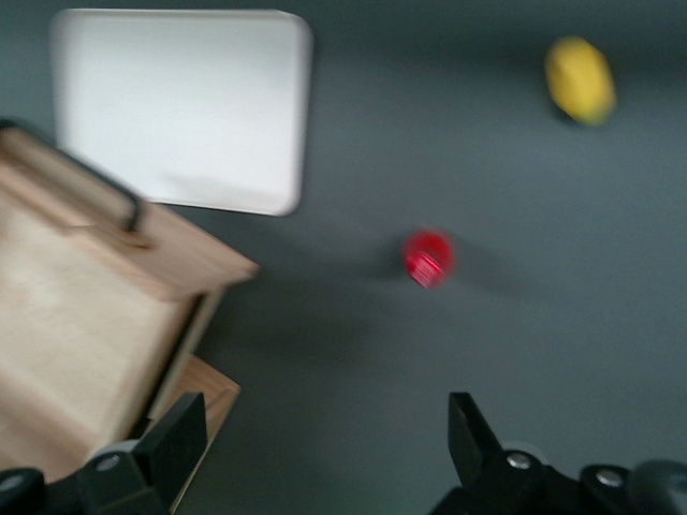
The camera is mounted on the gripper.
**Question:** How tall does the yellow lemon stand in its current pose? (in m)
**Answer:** 0.050 m

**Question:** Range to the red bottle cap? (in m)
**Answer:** 0.407 m

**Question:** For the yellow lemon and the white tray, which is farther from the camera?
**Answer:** the white tray

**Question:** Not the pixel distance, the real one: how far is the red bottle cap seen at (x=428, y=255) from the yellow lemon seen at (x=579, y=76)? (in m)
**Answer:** 0.267 m

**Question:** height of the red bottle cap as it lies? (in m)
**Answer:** 0.171 m

